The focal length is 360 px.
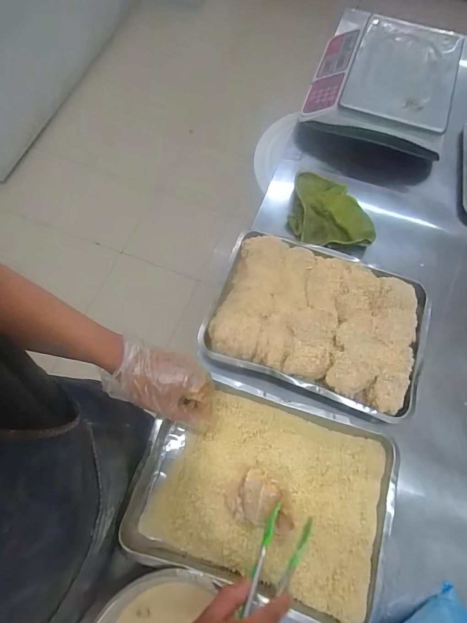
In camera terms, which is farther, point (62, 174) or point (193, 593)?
point (62, 174)

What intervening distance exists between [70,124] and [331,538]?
200.7 centimetres

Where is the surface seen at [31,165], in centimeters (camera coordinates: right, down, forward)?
(-102.3, -74.0, 182.0)

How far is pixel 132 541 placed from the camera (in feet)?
1.769

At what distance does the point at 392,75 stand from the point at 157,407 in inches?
36.87

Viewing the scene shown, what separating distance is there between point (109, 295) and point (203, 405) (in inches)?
52.11

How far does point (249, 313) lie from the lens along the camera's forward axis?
627mm

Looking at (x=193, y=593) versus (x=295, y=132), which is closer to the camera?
(x=193, y=593)

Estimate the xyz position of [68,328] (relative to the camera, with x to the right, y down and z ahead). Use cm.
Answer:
(-21.3, 2.2, 46.5)

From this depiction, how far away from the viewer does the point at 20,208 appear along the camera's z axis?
1.749m

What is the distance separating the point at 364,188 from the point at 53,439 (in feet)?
2.717

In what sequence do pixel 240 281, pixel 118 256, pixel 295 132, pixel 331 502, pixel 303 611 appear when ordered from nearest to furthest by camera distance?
pixel 303 611, pixel 331 502, pixel 240 281, pixel 295 132, pixel 118 256

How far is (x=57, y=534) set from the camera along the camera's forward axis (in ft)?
1.013

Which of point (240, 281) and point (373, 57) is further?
point (373, 57)

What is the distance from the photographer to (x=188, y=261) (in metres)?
1.690

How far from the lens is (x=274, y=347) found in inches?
23.54

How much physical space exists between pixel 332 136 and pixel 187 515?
83.5cm

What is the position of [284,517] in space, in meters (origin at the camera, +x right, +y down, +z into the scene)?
(0.074, 0.302, 0.525)

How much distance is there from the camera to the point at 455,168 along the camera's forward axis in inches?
33.77

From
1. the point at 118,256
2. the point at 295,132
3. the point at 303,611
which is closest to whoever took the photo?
the point at 303,611

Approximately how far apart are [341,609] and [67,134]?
2075mm

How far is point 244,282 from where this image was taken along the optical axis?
0.655m

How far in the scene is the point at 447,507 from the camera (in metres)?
0.581
